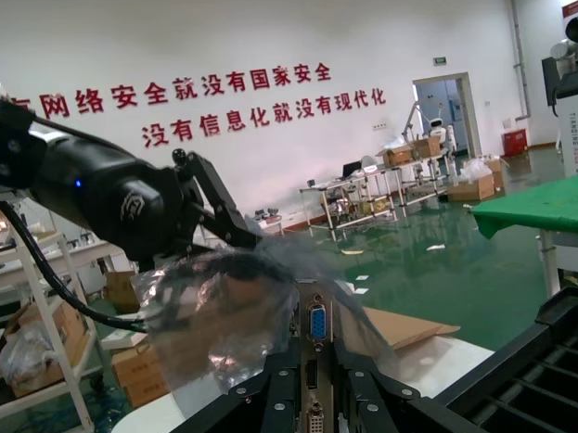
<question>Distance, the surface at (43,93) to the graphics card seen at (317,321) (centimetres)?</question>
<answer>Around 499.6 centimetres</answer>
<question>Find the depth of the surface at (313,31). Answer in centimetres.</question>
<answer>Around 532.6 centimetres</answer>
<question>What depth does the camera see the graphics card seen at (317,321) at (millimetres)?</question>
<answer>Around 156 millimetres</answer>
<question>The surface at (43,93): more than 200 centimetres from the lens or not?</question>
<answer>Yes</answer>
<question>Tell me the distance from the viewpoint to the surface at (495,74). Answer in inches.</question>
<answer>Around 259.6 inches</answer>
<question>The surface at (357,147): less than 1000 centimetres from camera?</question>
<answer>Yes</answer>
